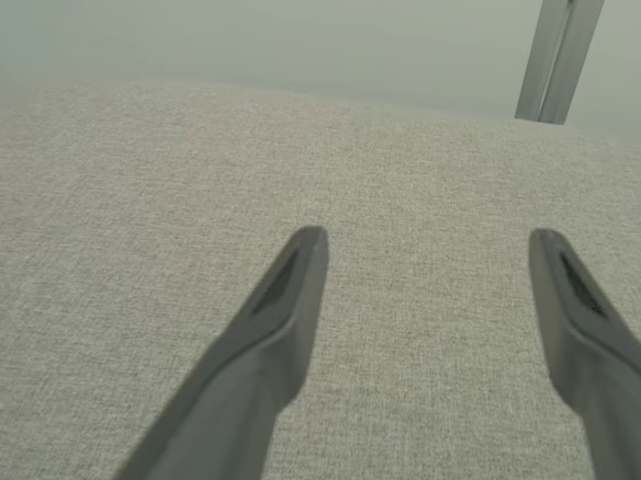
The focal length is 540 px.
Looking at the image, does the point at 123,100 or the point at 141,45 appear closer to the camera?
the point at 123,100

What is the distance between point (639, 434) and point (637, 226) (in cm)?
28.0

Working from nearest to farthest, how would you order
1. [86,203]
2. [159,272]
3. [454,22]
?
[159,272] → [86,203] → [454,22]

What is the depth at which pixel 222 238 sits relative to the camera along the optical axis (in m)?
0.285

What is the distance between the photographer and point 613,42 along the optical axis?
64.2 centimetres

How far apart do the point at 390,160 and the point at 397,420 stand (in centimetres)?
19.2

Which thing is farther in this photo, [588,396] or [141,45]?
[141,45]

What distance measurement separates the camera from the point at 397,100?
2.458 ft

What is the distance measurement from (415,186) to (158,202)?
5.79 inches

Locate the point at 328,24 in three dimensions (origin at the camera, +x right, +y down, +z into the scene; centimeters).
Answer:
(1.2, -28.9, 70.7)

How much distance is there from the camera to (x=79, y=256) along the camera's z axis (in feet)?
0.902

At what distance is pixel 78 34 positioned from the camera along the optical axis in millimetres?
786

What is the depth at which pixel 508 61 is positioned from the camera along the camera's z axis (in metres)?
0.687

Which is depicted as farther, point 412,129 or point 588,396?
point 412,129

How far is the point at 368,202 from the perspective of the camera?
311 millimetres

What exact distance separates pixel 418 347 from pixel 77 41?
75.4cm

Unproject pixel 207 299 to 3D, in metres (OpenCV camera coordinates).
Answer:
(-0.049, 0.026, 0.251)

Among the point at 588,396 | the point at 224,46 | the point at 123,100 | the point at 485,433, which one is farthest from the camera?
the point at 224,46

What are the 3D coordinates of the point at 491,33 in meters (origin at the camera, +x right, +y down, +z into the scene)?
(0.225, -0.276, 0.670)

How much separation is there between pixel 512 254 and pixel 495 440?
0.109m

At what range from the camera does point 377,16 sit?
688 millimetres

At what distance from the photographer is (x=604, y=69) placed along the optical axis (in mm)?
667

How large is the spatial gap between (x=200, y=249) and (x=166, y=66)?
58.6cm
